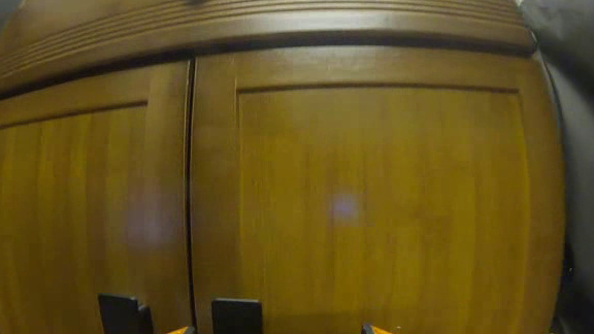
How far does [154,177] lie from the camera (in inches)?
8.21

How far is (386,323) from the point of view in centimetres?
18.7

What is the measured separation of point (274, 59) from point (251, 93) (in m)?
0.033

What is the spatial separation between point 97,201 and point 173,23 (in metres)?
0.163

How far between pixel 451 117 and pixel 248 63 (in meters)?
0.144

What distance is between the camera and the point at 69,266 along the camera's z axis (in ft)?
0.656

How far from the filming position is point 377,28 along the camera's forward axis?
21.5cm

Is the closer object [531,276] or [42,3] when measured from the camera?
[531,276]

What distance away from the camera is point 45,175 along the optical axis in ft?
0.697

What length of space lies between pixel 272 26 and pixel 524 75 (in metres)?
0.196

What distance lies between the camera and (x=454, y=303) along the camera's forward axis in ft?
0.610

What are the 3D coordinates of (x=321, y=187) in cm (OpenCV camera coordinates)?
(1.5, 1.4, 20.3)

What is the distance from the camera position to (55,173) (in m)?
0.212

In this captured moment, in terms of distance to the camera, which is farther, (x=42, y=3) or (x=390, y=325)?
(x=42, y=3)

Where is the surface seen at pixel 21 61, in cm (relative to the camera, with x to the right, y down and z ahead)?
(-26.6, -12.7, 22.6)

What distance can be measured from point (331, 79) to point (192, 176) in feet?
0.383

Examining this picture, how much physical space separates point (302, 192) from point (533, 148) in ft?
0.568

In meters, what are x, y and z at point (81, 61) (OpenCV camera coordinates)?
(-0.176, -0.105, 0.222)

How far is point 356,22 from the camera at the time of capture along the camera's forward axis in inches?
8.51

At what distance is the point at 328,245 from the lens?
7.77 inches
